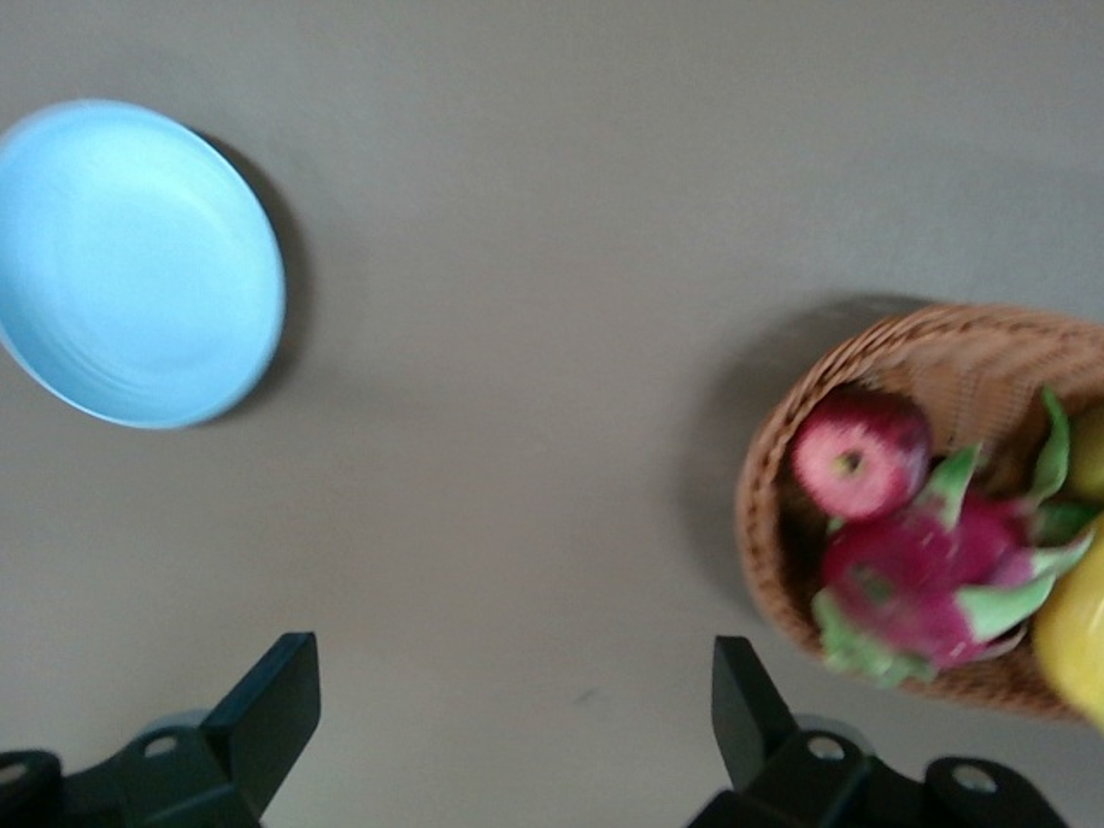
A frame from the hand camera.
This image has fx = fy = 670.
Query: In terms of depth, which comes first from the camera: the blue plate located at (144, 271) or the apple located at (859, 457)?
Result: the apple
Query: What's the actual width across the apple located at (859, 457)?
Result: about 2.8 inches
